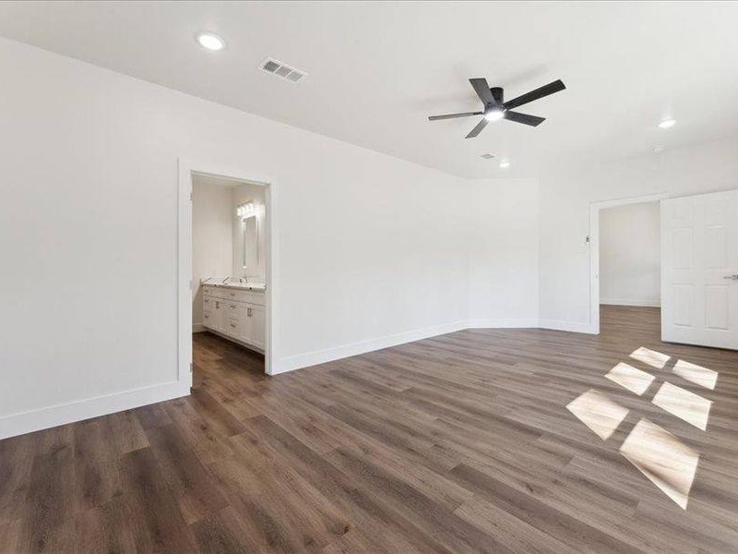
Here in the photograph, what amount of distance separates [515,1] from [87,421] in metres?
4.26

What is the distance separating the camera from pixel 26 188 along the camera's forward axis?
8.32 feet

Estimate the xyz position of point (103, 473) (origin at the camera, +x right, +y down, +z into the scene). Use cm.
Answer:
(-153, 114, 199)

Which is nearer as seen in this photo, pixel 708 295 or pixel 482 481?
pixel 482 481

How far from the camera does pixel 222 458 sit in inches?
82.7

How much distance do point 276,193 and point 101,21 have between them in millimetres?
1845

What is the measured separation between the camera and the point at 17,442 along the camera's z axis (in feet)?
7.78

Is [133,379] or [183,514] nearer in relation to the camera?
[183,514]

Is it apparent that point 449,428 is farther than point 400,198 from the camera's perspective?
No

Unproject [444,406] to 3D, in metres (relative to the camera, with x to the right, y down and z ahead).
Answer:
(0.64, 1.09, 2.78)

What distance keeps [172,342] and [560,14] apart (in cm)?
398

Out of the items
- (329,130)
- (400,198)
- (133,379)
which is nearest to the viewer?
(133,379)

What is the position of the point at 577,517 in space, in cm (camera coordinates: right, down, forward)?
(97, 111, 151)

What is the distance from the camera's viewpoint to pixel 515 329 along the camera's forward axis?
6157 mm

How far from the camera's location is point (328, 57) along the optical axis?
2651 millimetres

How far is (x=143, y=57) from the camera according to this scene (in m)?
2.68

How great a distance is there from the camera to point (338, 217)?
4.35 metres

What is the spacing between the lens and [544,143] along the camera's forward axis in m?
4.47

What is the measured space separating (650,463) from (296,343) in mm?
3243

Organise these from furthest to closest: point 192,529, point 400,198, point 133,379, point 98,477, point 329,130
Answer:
point 400,198 → point 329,130 → point 133,379 → point 98,477 → point 192,529

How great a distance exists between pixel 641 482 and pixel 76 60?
480 centimetres

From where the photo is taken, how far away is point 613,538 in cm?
138

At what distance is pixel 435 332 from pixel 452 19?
443 centimetres
